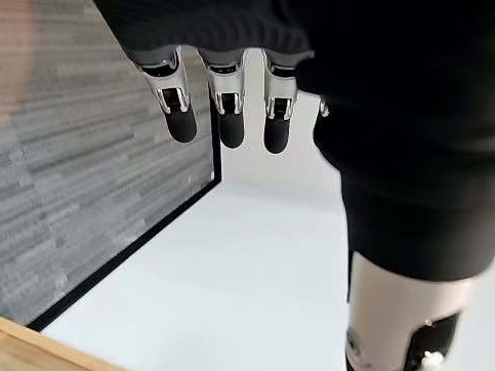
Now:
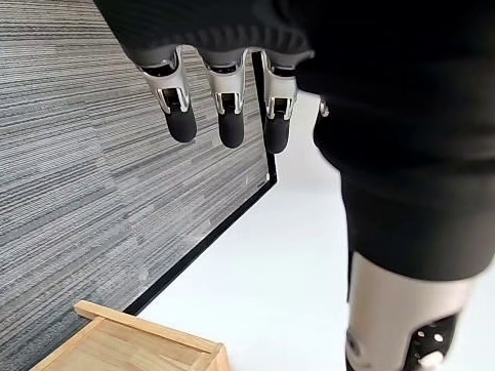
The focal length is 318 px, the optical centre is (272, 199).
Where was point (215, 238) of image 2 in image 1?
[148, 239]
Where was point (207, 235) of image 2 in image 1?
[140, 235]
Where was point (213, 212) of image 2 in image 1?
[149, 211]
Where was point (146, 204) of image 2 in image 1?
[69, 203]
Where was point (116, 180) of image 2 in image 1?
[34, 176]
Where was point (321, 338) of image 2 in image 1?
out of view
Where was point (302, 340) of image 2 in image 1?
out of view
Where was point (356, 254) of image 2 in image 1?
on the gripper
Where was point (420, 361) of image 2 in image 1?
on the gripper
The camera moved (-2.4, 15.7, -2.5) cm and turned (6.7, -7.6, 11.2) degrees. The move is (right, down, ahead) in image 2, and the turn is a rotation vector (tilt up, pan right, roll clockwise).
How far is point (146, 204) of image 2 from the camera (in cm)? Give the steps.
Same point in image 1: (69, 203)
Lens distortion: small
Without the rotation = (69, 203) rotated by (-6.7, 7.6, -11.2) degrees = (129, 272)
Parallax in y = 272 - 204 = 68 px
Pixels from centre = 272 - 199 = 73 px
Depth = (focal length * move down - pixels from centre * move ahead) / parallax = (318 * 15.7 - 73 * (-2.5)) / 68 = (4992.6 - (-182.5)) / 68 = 5175.1 / 68 = 76.1 cm
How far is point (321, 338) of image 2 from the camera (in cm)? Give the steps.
Same point in image 1: out of view, so can't triangulate
Estimated depth: about 57.1 cm
